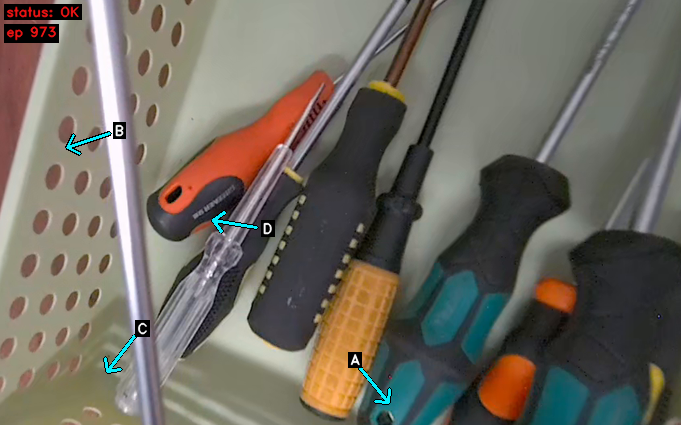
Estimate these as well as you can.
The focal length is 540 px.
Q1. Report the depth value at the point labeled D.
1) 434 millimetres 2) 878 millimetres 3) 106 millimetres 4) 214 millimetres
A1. 4)

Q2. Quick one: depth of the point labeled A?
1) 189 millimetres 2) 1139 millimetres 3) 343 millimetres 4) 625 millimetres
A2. 1)

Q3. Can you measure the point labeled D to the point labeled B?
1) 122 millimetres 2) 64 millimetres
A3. 2)

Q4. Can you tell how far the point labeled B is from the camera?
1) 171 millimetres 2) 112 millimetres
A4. 1)

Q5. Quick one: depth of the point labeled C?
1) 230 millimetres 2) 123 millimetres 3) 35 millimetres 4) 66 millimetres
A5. 1)

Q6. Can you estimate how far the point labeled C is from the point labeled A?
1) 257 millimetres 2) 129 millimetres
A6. 2)

